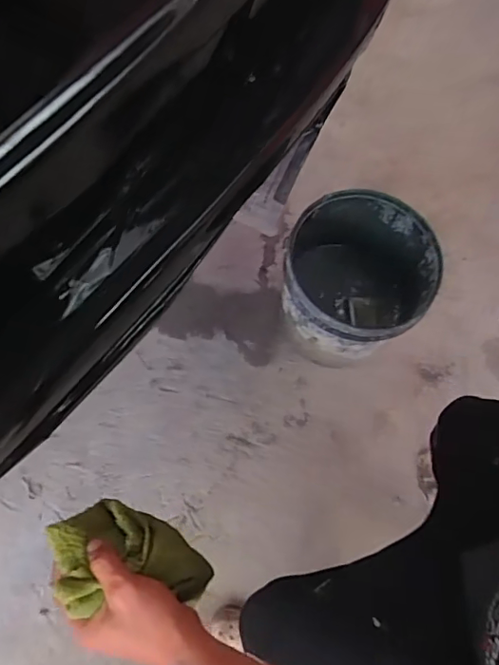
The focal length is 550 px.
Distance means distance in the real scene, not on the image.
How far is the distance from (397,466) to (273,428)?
293mm

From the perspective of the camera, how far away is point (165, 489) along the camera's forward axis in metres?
1.173

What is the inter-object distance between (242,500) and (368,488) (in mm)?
280

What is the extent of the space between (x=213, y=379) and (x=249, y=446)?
176 millimetres

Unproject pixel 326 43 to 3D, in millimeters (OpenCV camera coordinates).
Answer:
(123, -463, 873)

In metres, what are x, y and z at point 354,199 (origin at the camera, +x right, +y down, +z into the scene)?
(0.215, -0.273, 1.126)

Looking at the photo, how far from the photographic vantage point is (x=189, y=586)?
1.561 feet

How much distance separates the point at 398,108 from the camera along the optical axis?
5.339 ft

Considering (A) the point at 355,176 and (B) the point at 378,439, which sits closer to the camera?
(B) the point at 378,439

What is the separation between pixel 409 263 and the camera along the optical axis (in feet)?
4.215

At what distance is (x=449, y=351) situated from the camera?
1.374 meters

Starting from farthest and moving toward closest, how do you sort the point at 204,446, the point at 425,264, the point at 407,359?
the point at 407,359 > the point at 204,446 > the point at 425,264

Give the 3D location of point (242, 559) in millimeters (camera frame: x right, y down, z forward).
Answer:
(-14, 462, 1118)

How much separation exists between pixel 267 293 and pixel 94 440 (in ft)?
1.798

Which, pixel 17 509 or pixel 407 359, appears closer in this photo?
pixel 17 509

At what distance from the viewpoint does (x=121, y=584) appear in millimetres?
438

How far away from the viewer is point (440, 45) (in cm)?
175.3

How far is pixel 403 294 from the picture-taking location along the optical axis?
1247 mm

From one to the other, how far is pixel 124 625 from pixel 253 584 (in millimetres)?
733

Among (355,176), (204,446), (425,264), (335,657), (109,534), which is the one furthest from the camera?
(355,176)

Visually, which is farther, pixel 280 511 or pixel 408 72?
pixel 408 72

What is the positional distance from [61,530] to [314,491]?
80.3 cm

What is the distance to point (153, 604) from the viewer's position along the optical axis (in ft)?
1.441
